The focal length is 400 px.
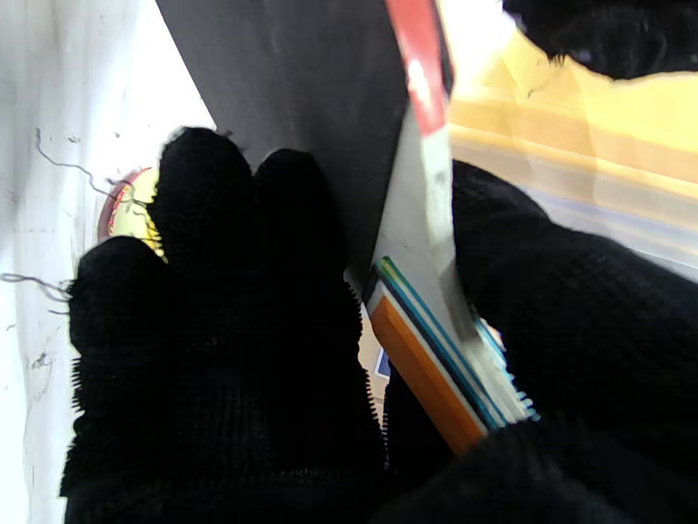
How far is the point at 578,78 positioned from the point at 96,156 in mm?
588

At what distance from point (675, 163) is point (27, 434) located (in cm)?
74.3

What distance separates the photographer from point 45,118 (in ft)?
0.707

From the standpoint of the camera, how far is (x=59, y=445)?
31.0 centimetres

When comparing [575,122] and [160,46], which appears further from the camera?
[575,122]

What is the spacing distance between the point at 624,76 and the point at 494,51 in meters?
0.497

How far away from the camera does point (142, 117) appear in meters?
0.305

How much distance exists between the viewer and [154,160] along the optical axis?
0.336 meters

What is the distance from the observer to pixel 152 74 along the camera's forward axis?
30.3 cm

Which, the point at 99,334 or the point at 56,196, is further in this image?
the point at 56,196

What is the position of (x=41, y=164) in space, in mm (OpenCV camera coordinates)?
(-179, -57, 220)

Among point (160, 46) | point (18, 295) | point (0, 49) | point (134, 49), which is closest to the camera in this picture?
point (0, 49)

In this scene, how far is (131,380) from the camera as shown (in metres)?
0.079

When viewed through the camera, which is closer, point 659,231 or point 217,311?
point 217,311

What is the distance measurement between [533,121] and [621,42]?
0.453 m

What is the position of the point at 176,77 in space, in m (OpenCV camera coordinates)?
(-0.150, -0.160, 0.336)

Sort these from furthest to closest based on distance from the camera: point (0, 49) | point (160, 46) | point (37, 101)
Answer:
point (160, 46) → point (37, 101) → point (0, 49)

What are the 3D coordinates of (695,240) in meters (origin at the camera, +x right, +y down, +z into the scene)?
(0.436, -0.027, 0.519)

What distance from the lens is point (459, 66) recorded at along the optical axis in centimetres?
56.2

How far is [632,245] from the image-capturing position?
1.711 feet

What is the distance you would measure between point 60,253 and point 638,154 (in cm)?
64.7

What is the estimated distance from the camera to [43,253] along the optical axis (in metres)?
0.241

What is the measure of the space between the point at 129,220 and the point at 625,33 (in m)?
0.300
